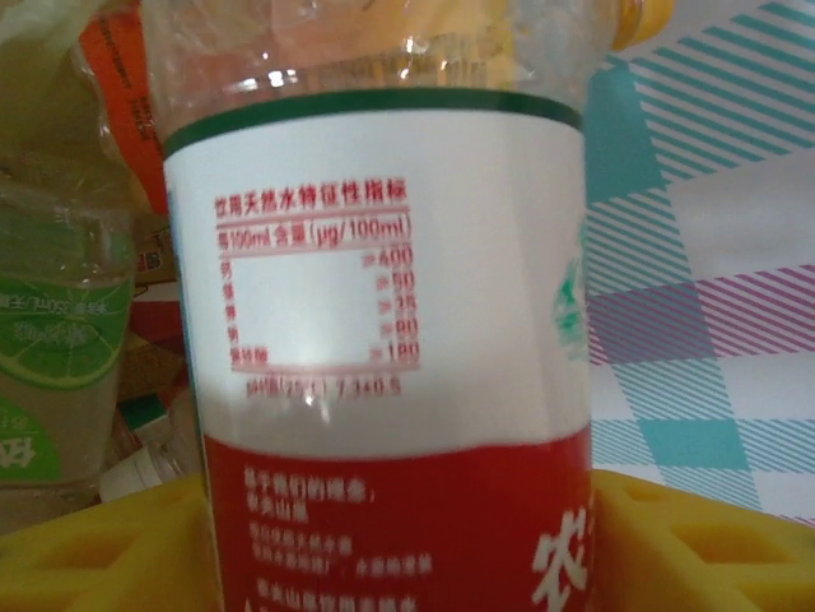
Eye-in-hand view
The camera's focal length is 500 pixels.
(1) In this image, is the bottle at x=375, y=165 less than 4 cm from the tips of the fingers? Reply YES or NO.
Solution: NO
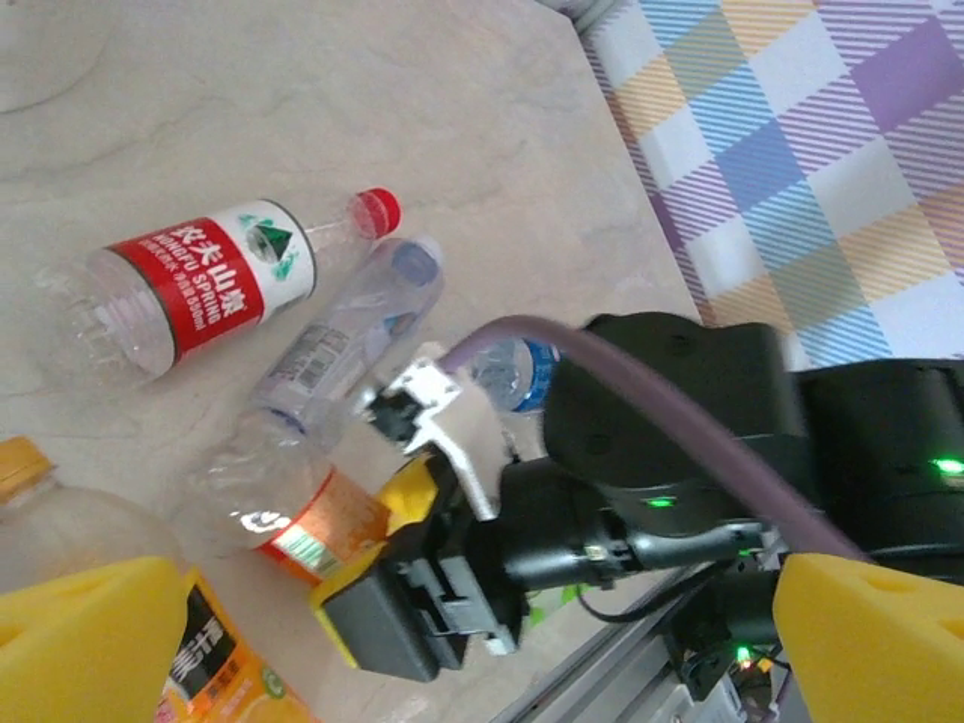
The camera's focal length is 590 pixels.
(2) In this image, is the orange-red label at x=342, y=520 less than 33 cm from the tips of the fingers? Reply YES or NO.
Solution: YES
